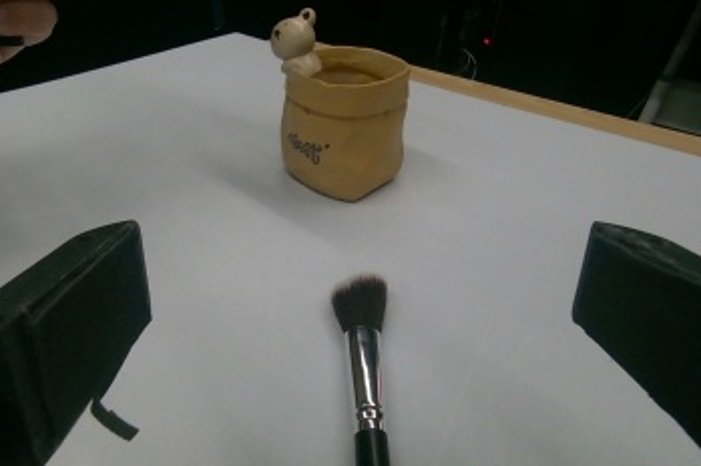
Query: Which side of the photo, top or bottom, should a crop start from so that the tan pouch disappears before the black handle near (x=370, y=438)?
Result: top
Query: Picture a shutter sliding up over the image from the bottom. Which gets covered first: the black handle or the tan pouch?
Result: the black handle
